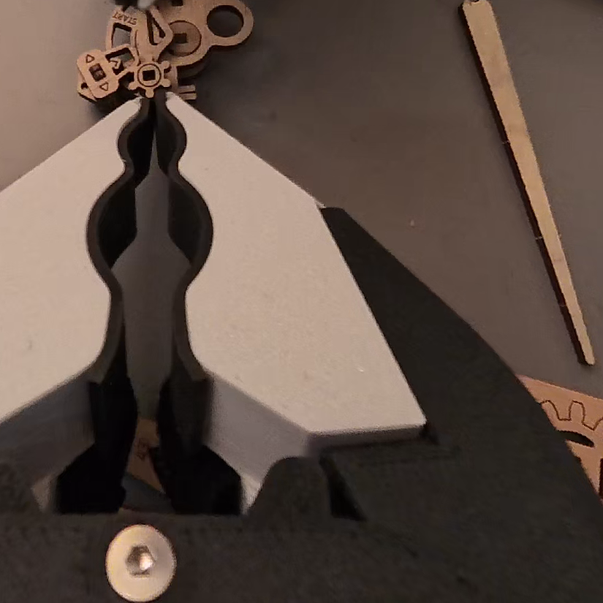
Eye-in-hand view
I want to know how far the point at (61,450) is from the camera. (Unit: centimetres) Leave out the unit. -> 7.3
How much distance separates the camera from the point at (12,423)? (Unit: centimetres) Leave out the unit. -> 6.5
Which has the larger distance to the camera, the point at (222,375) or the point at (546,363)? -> point at (546,363)
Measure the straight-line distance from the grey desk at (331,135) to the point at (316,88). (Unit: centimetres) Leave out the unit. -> 1.5
